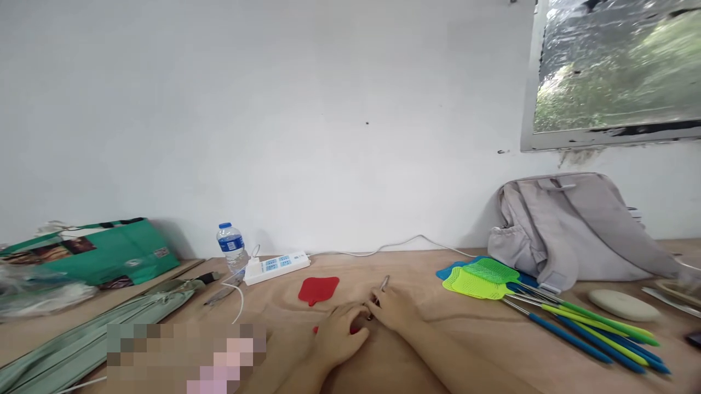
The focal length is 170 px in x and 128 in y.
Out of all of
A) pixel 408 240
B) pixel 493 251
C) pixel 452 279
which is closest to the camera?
pixel 452 279

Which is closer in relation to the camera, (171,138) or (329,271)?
(329,271)

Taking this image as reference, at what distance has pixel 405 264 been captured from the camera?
57.9cm

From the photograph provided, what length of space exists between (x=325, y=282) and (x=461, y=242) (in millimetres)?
510

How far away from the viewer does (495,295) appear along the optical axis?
1.302 ft

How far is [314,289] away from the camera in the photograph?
481 mm

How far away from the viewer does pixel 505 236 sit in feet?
1.610

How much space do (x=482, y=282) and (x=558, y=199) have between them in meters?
0.395

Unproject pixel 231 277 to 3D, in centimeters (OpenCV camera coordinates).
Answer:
(-40.0, 33.5, 56.4)

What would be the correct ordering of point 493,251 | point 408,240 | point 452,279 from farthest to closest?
point 408,240
point 493,251
point 452,279

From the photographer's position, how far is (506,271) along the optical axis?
458mm

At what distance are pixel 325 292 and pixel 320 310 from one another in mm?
60

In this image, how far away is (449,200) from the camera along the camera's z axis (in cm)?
61.4

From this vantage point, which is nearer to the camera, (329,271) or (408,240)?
(329,271)

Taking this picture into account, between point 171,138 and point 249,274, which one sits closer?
point 249,274

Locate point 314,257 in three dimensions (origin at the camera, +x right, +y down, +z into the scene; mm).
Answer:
(-155, 292, 652)

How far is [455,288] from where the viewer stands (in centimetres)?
44.0

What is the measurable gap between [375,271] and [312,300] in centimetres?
20.6

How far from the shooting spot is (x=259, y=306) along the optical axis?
0.438 meters

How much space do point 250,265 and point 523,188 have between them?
905 mm

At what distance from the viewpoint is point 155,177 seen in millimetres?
757

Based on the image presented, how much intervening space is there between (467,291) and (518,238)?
0.789ft

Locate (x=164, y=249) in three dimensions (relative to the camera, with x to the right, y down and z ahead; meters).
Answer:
(-0.747, 0.261, 0.684)
